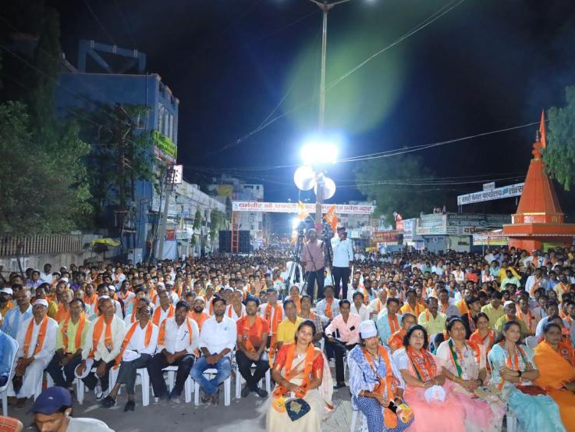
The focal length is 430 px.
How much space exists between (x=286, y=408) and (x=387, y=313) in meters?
3.41

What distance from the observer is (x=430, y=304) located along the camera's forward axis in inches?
282

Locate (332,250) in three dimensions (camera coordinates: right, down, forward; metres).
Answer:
(1.12, 0.85, 10.62)

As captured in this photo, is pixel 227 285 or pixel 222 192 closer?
pixel 227 285

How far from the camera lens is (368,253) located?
3122 centimetres

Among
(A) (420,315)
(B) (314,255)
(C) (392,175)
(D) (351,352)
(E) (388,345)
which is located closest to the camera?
(D) (351,352)

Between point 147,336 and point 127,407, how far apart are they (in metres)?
0.94

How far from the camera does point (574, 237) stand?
19.2 m

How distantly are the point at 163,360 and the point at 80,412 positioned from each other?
1114 millimetres

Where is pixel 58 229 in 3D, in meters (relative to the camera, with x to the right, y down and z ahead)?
(-7.70, 0.45, 14.73)

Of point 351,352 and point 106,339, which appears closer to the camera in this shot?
point 351,352

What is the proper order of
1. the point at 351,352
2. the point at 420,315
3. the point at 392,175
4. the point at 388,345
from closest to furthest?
1. the point at 351,352
2. the point at 388,345
3. the point at 420,315
4. the point at 392,175

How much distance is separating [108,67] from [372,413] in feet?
95.6

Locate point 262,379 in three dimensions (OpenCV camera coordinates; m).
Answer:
(-0.36, 2.39, 6.34)

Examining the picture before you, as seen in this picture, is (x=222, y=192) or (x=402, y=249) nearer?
(x=402, y=249)

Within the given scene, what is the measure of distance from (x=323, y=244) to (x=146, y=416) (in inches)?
225

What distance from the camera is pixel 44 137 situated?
16151mm

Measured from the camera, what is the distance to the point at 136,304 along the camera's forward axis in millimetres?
6606

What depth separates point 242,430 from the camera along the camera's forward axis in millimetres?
4885

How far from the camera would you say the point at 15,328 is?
6.44 m

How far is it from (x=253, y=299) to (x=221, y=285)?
4594mm

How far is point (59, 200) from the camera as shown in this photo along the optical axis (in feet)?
47.0

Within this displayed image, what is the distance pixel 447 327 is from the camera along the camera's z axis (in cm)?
506
